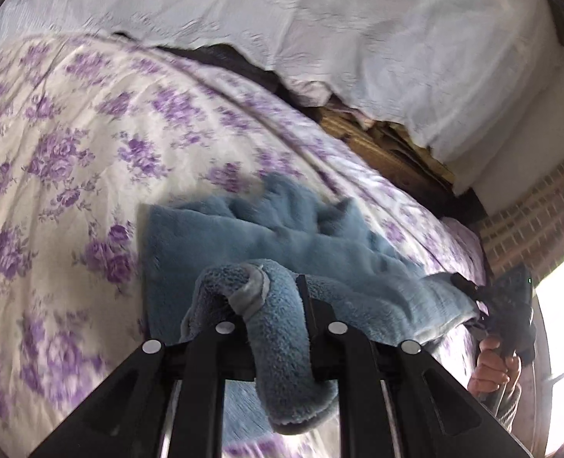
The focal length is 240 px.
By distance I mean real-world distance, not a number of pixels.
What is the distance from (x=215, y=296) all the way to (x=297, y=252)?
0.125 meters

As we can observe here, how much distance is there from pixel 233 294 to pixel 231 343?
0.021m

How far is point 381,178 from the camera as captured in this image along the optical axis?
417 millimetres

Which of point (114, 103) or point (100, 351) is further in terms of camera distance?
point (114, 103)

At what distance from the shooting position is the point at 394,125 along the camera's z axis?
1.767 ft

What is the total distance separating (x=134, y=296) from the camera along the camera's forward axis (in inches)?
5.41

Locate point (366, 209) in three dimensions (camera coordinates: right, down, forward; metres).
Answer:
(0.137, -0.032, 0.369)

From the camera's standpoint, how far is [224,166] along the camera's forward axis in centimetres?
26.1

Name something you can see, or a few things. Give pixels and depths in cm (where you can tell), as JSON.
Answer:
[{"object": "blue fleece garment", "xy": [268, 237], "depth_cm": 20.8}, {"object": "white lace cover", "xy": [361, 41]}, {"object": "purple floral sheet", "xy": [60, 156]}]

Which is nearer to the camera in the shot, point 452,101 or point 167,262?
point 167,262

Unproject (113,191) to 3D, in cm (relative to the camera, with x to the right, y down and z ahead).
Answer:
(-13.8, -3.0, 15.7)

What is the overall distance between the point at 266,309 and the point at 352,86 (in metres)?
0.525

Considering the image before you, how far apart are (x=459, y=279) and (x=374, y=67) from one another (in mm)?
447

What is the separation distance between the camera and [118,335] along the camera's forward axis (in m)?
0.116

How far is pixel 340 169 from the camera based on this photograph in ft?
1.184

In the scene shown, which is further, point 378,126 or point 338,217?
point 378,126

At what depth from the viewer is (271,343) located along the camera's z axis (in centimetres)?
7.3

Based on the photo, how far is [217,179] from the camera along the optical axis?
248 millimetres
